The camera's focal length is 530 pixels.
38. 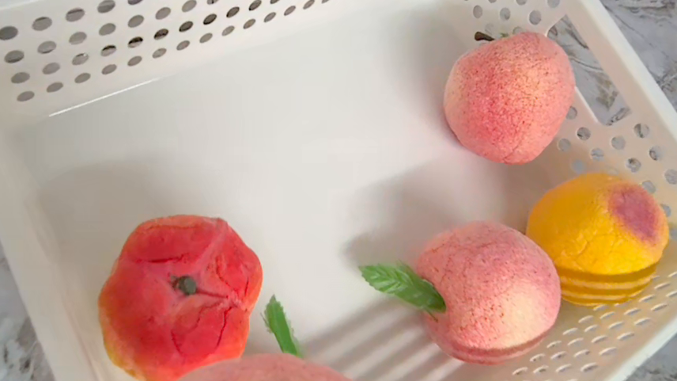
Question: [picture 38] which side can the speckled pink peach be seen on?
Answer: Right.

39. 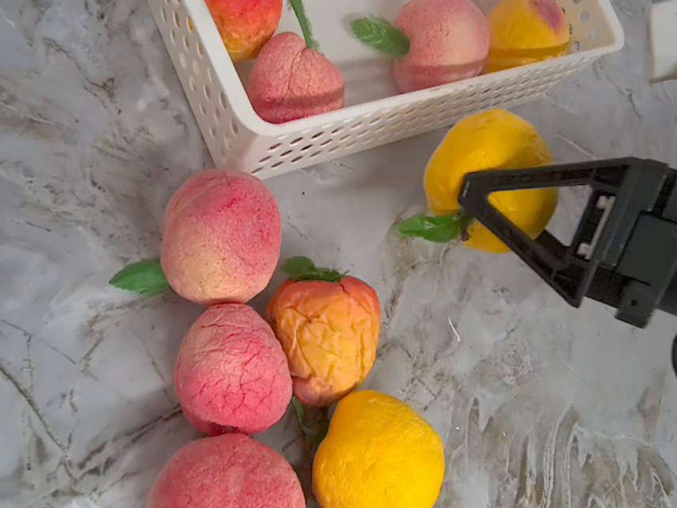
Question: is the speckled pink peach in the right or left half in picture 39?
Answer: Left.

